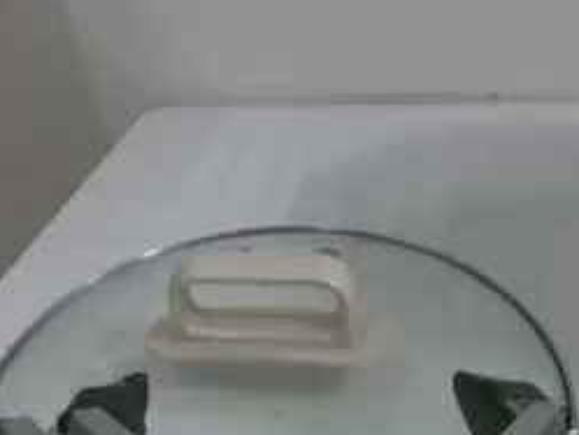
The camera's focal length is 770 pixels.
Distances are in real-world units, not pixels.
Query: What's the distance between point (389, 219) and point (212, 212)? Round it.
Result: 0.12m.
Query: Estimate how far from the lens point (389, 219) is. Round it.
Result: 0.52m.
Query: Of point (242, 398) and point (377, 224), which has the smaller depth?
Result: Point (242, 398).
